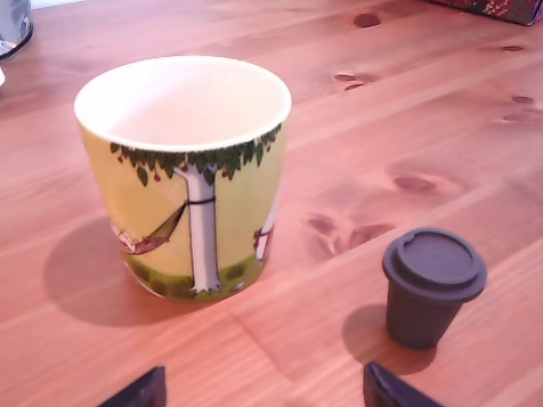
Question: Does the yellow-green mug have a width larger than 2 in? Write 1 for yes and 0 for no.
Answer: 1

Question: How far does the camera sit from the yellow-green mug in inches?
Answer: 9.7 in

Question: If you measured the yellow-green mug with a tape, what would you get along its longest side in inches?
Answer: 4.2 in

